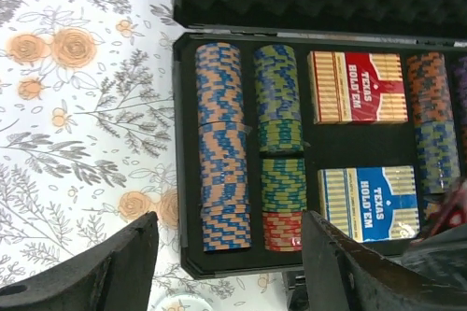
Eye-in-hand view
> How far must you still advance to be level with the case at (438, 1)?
The case at (438, 1) is 0.255 m ahead.
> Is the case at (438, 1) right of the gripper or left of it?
Right, judging by the image.
